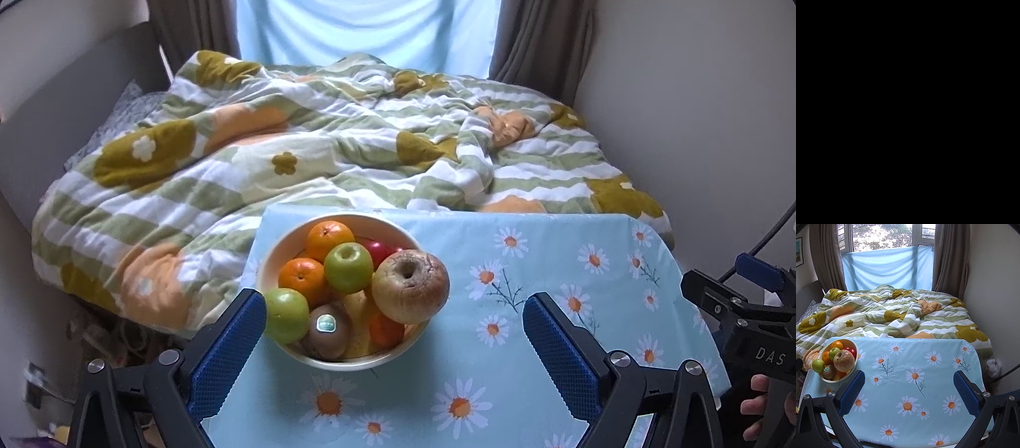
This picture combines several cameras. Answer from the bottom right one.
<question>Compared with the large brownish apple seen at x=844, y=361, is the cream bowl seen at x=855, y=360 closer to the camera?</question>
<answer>Nope</answer>
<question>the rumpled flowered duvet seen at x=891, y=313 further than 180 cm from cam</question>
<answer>Nope</answer>
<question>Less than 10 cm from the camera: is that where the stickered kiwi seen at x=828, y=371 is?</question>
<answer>Nope</answer>
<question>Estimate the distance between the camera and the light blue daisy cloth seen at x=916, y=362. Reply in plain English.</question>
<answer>The light blue daisy cloth seen at x=916, y=362 is at a depth of 36.4 cm.</answer>
